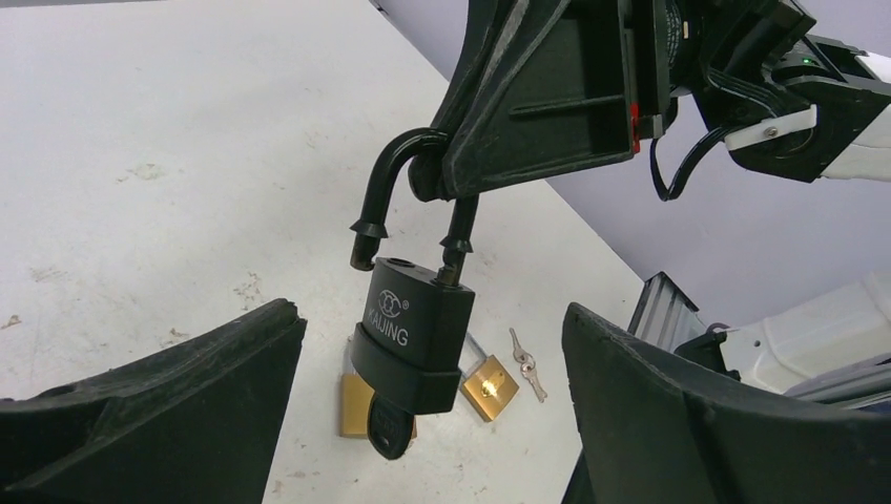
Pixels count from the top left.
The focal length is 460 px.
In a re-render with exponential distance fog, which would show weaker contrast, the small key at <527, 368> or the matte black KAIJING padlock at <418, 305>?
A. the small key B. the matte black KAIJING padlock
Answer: A
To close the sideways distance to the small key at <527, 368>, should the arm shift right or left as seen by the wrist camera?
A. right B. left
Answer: A
